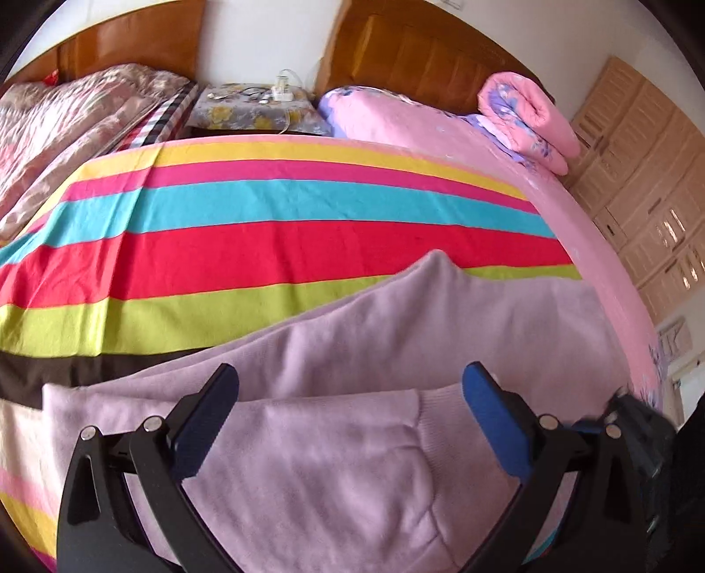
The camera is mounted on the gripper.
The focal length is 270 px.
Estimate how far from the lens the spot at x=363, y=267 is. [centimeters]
Roughly 23 cm

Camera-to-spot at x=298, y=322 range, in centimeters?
Roughly 17 cm

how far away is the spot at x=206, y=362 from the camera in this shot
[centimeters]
Roughly 14 cm

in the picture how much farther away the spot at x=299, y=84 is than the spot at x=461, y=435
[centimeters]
Roughly 95 cm

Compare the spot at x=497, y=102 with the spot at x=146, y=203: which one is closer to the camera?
The spot at x=146, y=203

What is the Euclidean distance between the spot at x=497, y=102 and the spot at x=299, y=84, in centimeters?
Roughly 107 cm

